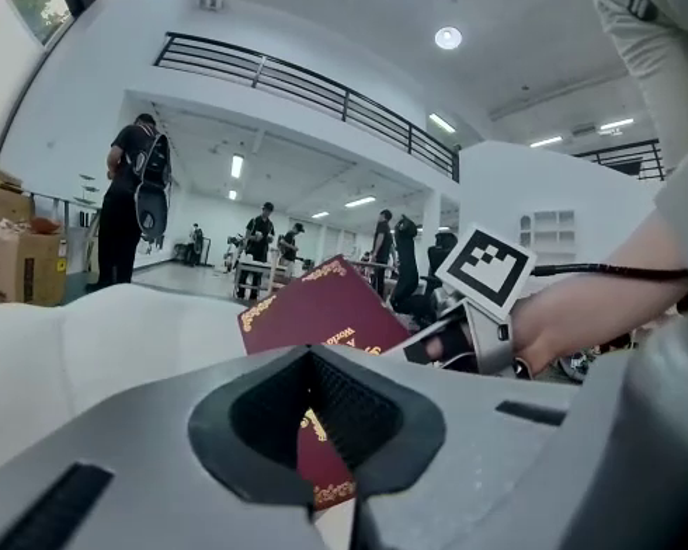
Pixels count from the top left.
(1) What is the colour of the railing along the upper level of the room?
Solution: The railing is black.
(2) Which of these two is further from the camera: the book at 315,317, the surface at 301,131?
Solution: The surface at 301,131
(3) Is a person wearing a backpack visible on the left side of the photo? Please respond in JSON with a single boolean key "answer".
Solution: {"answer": true}
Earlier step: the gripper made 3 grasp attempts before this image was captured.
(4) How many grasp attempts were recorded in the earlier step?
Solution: 3 grasp attempts
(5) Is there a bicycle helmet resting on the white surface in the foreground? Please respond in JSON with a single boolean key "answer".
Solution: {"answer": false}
